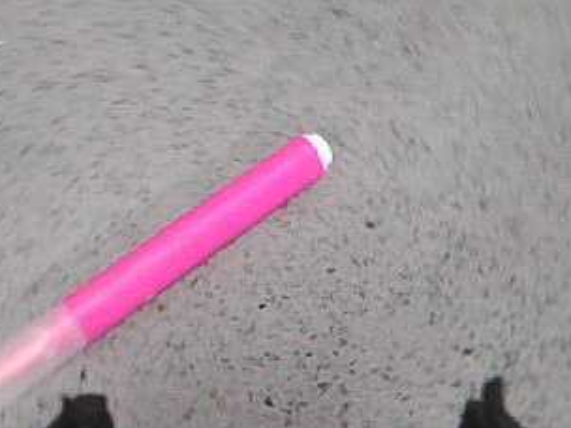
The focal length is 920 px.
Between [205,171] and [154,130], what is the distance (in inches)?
0.93

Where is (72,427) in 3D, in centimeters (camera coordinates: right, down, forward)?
(-2.3, 2.3, 10.2)

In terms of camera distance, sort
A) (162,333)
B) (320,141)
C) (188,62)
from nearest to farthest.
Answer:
1. (162,333)
2. (320,141)
3. (188,62)

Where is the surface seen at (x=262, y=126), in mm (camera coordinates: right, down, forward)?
(-8, -29, 311)

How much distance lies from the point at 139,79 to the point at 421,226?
10.9 cm

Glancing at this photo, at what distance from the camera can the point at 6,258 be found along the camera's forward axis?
28.2 centimetres

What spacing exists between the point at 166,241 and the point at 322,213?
0.171 feet

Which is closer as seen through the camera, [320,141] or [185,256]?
[185,256]

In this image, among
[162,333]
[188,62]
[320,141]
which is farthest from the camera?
[188,62]

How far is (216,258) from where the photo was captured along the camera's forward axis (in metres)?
0.29

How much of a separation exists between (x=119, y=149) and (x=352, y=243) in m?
0.08

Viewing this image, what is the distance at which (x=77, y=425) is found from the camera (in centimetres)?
10.2

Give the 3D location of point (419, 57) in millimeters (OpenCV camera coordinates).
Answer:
(48, -56, 328)

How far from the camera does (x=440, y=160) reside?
307 mm

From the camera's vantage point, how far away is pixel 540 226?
0.29 m

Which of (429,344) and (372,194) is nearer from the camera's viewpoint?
(429,344)

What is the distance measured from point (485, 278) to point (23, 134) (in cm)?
15.6

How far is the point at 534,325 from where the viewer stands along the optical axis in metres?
0.28

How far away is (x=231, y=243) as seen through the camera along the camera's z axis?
0.29 meters

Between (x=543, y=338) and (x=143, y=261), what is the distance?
120mm

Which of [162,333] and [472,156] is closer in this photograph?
[162,333]

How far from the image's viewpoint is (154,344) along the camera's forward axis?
0.27 metres

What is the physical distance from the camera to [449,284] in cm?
28.4
